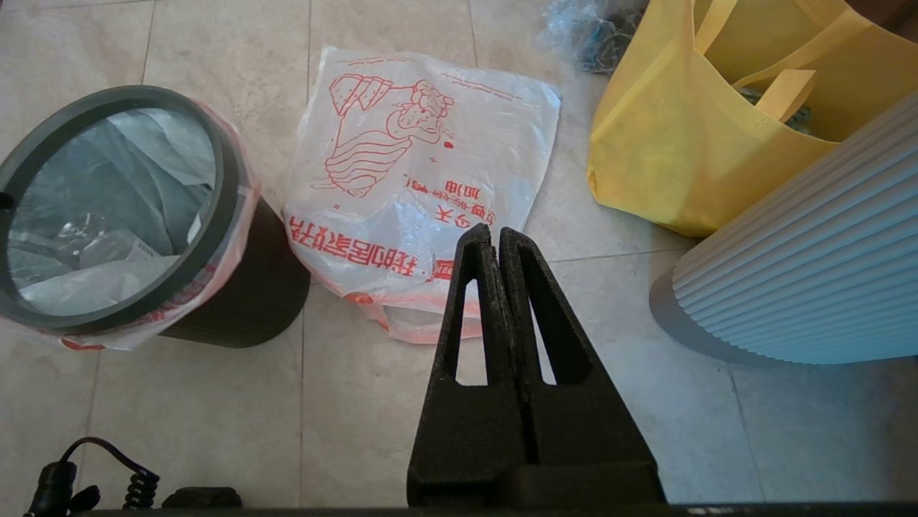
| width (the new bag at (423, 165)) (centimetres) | 35 |
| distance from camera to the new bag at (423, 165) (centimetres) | 60 |
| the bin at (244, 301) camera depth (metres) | 0.54 |
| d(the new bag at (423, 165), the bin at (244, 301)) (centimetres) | 28 |
